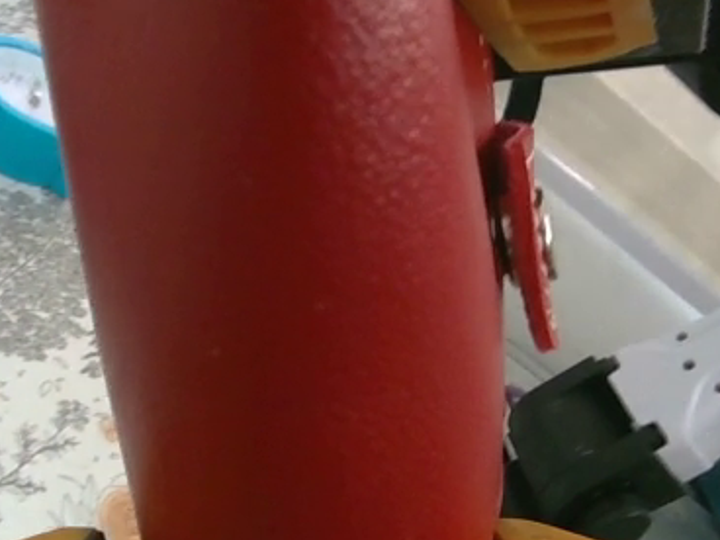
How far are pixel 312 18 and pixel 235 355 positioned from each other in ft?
0.087

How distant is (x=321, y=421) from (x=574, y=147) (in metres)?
0.705

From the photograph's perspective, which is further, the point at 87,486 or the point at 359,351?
the point at 87,486

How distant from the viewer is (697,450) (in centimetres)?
39.8

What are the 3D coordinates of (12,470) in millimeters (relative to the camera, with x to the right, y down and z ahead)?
(-152, 88, 323)

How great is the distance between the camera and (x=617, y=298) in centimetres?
78.2

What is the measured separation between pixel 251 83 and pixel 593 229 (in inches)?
28.89

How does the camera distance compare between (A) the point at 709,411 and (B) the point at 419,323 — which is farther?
(A) the point at 709,411

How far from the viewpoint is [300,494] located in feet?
0.214

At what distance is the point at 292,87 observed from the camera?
56mm

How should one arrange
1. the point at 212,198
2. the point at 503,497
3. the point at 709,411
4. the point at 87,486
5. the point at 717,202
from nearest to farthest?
the point at 212,198 → the point at 87,486 → the point at 709,411 → the point at 503,497 → the point at 717,202

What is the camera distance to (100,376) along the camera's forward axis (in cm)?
39.7

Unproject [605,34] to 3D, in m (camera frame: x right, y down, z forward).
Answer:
(0.029, -0.028, 0.094)

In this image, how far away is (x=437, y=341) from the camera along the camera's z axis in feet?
0.220

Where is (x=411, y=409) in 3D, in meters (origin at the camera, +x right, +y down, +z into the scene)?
(0.004, 0.012, 0.067)

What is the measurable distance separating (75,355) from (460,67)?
1.206ft

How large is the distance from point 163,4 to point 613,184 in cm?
73.1

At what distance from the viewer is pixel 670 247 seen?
759 millimetres

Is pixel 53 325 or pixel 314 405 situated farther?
pixel 53 325

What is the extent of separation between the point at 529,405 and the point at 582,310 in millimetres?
372

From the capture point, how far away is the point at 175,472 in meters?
0.067

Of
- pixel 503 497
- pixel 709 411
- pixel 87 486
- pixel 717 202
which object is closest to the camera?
pixel 87 486

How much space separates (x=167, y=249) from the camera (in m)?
0.060
